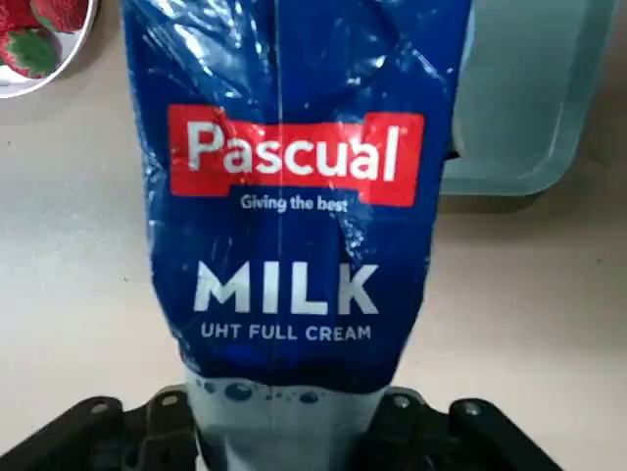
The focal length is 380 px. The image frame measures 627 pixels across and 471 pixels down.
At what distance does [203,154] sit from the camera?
74 millimetres

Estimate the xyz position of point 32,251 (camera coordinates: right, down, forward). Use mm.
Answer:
(-252, 10, 335)

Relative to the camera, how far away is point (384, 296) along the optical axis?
8.2cm

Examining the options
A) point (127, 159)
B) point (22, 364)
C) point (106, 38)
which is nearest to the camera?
point (106, 38)

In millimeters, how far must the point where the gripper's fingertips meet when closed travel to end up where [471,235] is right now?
212

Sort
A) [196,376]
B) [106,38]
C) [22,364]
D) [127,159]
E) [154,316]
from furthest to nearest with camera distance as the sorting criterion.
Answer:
[22,364] → [154,316] → [127,159] → [106,38] → [196,376]

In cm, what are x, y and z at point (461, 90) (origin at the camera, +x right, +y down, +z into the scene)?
(10.2, -10.4, 26.3)

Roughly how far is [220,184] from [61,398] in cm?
44.5

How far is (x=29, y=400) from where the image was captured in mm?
402

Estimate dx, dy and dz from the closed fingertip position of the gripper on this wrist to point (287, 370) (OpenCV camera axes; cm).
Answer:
(0.2, -2.2, -7.1)

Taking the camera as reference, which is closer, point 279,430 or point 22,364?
point 279,430

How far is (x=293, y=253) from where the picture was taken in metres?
0.079

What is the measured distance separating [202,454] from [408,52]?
104 mm

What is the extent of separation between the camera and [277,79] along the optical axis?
0.069 m

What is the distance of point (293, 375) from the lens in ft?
0.280

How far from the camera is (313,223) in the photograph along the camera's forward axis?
0.077m

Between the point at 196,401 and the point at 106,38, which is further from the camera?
the point at 106,38

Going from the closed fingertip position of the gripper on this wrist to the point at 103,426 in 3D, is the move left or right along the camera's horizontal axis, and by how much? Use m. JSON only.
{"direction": "left", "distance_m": 0.048}

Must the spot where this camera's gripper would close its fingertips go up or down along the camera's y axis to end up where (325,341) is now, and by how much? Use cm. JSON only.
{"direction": "up", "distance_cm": 2.8}

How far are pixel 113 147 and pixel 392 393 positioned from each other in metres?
0.287

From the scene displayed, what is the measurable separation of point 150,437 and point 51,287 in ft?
1.089

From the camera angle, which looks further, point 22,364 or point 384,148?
point 22,364

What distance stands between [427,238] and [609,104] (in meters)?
0.282

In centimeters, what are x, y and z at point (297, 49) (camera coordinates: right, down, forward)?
(-0.3, -3.4, 6.7)

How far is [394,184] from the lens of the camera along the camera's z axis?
2.97 inches

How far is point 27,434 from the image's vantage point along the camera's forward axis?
420 millimetres

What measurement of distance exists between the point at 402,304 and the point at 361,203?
2.4 centimetres
